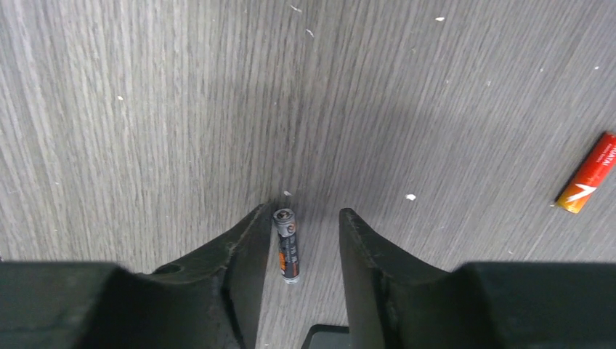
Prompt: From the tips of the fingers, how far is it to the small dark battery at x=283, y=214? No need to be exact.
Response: roughly 1 cm

